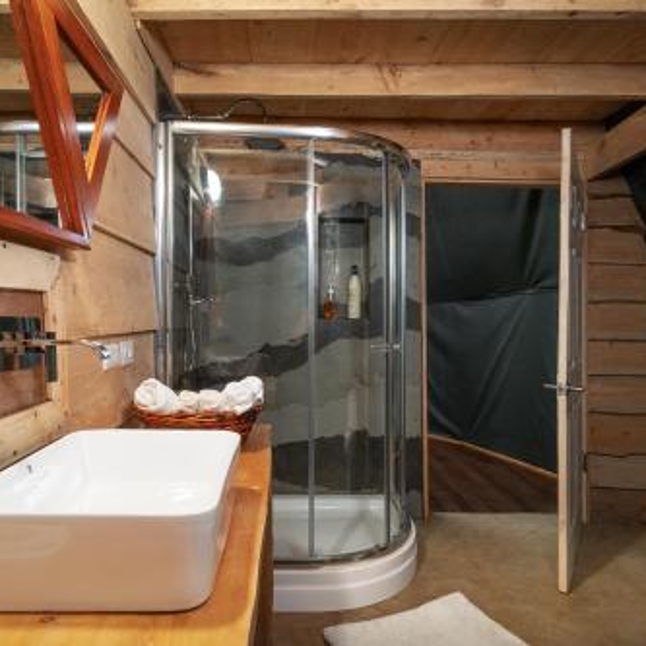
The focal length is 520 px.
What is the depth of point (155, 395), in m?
1.459
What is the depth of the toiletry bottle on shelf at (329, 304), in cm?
256.6
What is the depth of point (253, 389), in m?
1.542
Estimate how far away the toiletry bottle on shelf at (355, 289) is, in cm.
260.2
